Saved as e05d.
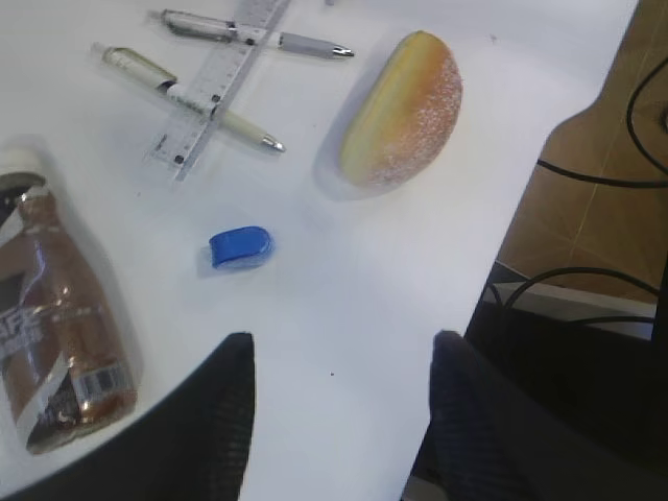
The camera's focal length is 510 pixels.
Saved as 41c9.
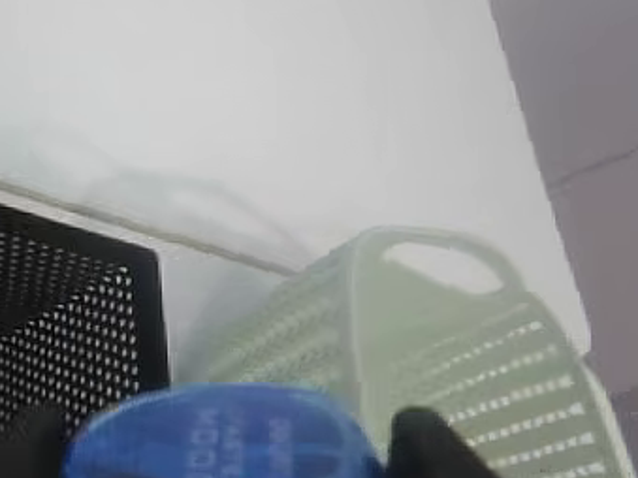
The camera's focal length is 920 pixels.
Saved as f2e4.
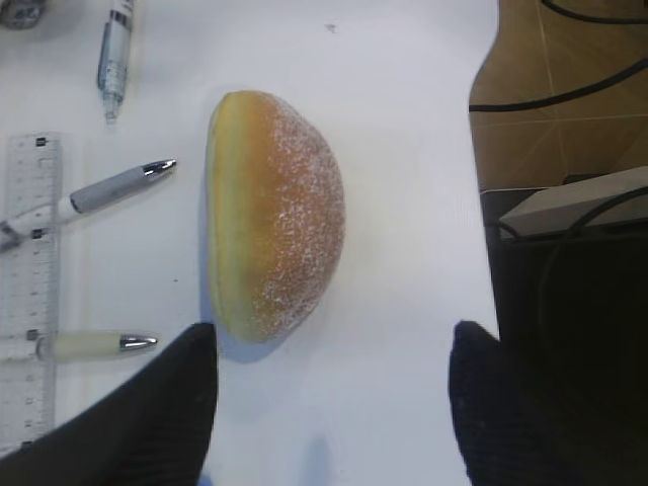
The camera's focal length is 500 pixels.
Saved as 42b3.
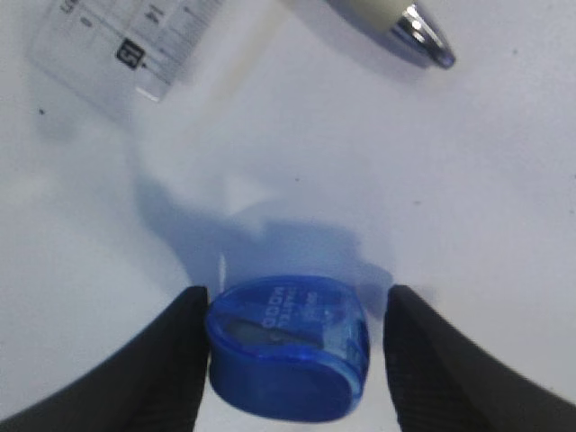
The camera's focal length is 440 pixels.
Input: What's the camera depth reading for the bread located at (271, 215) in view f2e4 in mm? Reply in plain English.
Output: About 203 mm.
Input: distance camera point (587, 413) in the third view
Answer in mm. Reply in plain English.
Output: Around 80 mm.
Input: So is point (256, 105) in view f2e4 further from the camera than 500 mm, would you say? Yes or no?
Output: no
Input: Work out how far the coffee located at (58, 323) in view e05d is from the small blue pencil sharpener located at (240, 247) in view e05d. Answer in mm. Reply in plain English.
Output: Close to 102 mm.
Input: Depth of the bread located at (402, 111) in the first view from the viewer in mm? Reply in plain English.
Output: I'd estimate 321 mm.
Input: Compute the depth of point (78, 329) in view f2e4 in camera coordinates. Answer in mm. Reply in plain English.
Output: Point (78, 329) in view f2e4 sits about 253 mm away.
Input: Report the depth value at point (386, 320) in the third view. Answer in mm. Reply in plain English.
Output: That's 250 mm.
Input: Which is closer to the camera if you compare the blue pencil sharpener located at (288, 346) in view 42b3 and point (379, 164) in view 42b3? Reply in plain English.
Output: Pretty sure it's the blue pencil sharpener located at (288, 346) in view 42b3.
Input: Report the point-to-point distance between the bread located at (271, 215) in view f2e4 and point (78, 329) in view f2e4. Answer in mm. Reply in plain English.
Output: Somewhere around 127 mm.
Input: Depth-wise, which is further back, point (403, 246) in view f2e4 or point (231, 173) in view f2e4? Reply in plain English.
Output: Looks like point (403, 246) in view f2e4.
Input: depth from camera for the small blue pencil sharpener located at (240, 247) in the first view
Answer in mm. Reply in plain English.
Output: Estimated at 308 mm.
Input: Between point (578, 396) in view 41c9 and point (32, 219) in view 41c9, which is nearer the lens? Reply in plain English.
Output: Point (32, 219) in view 41c9 is nearer.
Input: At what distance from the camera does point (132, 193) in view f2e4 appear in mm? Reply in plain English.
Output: Close to 270 mm.
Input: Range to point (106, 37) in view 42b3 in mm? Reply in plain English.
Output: 104 mm, roughly.
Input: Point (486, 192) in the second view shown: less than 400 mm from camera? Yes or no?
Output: no
